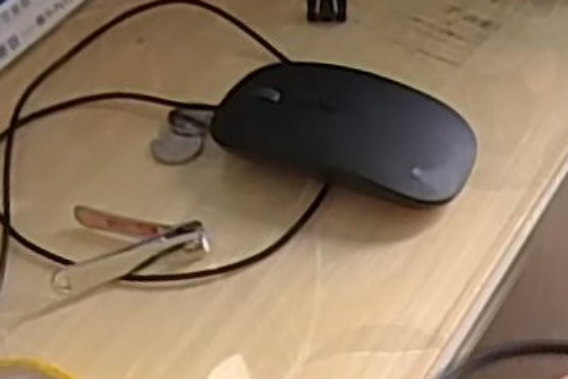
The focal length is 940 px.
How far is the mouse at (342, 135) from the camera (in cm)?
39.5
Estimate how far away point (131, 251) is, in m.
0.37
